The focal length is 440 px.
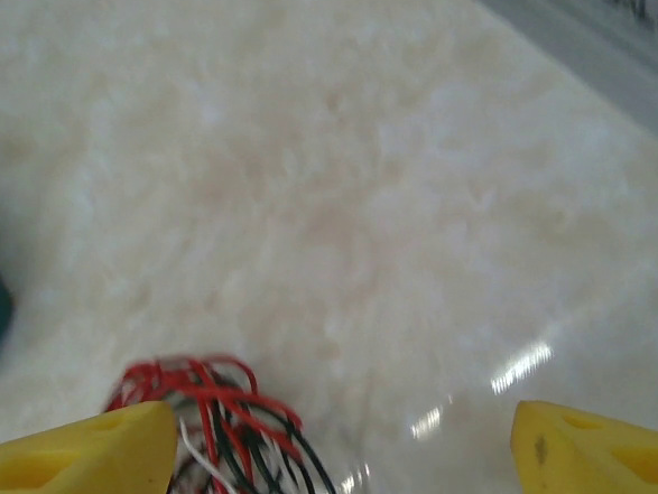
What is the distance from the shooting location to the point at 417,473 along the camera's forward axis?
0.203m

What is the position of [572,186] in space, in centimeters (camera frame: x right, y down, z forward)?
(12.8, -3.2, 22.8)

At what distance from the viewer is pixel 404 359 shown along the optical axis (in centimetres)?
22.3

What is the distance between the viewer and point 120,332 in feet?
0.911

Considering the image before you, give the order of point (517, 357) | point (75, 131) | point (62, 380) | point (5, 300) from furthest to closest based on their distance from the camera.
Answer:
1. point (75, 131)
2. point (5, 300)
3. point (62, 380)
4. point (517, 357)

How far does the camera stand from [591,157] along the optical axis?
230 millimetres

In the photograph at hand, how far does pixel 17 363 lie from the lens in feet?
0.958

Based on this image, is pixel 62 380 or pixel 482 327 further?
pixel 62 380

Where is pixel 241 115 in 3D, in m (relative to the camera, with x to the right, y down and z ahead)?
(-0.061, -0.091, 0.310)

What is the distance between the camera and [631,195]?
0.714 feet

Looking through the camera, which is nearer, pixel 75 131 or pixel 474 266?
pixel 474 266

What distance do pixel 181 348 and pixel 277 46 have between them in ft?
0.725

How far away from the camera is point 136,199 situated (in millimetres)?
311

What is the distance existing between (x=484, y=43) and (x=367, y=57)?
0.075 m

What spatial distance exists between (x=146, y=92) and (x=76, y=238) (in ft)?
0.405

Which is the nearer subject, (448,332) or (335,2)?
(448,332)

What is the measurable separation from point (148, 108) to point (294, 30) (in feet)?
0.408

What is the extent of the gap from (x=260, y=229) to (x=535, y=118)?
0.567 feet

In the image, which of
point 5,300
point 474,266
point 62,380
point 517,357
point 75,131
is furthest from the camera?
point 75,131

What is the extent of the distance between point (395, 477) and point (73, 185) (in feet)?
0.987

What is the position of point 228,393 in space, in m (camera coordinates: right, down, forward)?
(-0.046, 0.067, 0.201)

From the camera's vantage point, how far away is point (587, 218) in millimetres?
220

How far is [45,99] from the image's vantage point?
1.243 feet
